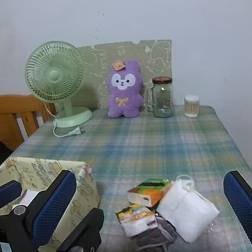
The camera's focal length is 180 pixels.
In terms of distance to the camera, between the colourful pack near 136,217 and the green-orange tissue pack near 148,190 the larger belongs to the green-orange tissue pack.
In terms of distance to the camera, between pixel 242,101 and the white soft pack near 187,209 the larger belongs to pixel 242,101.
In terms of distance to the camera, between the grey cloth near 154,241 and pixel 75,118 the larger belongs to pixel 75,118.
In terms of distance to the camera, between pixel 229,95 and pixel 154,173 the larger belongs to pixel 229,95.
